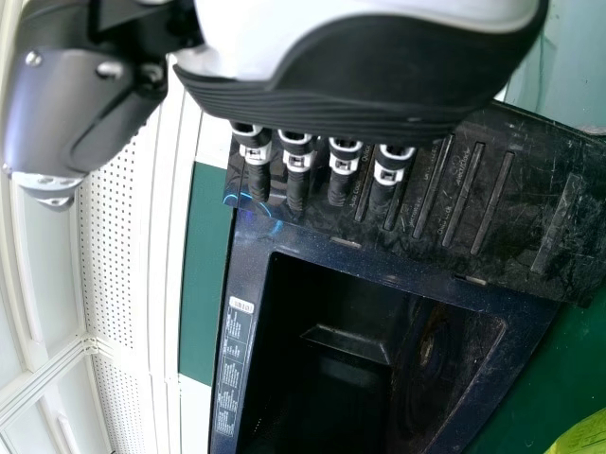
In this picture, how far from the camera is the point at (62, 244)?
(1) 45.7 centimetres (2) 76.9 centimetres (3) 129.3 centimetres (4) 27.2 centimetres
(2)

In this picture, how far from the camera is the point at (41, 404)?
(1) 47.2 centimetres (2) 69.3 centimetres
(2)

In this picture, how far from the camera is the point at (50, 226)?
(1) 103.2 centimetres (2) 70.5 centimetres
(2)

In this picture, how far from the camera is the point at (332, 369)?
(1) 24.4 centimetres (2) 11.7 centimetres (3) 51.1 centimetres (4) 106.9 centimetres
(3)

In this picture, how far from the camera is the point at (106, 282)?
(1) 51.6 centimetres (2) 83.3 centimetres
(2)

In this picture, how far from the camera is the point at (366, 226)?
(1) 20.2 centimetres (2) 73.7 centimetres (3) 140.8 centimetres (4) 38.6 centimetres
(1)

